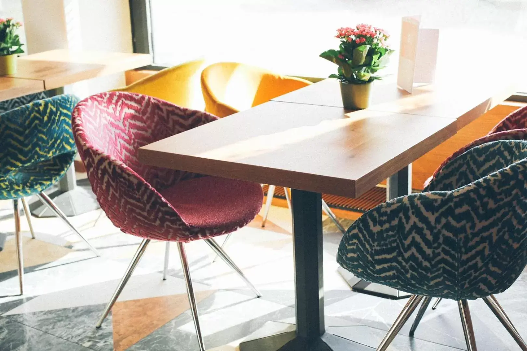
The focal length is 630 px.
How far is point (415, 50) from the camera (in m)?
2.61
